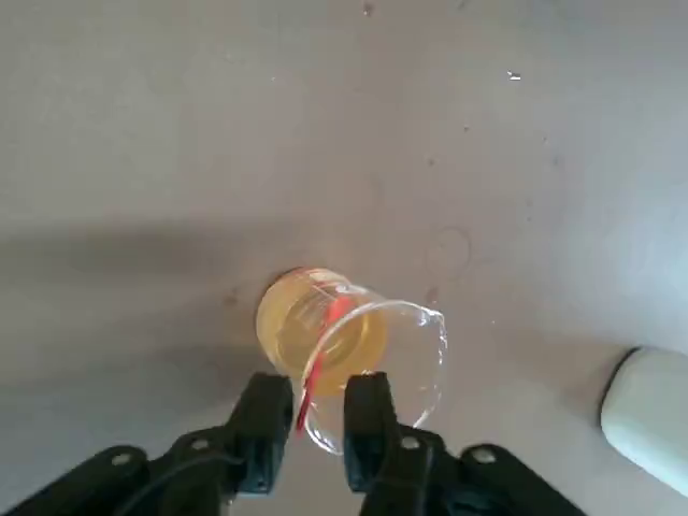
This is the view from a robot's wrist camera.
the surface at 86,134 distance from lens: 20.3 cm
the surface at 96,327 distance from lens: 22.2 cm
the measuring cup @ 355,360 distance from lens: 25.6 cm
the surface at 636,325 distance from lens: 43.9 cm
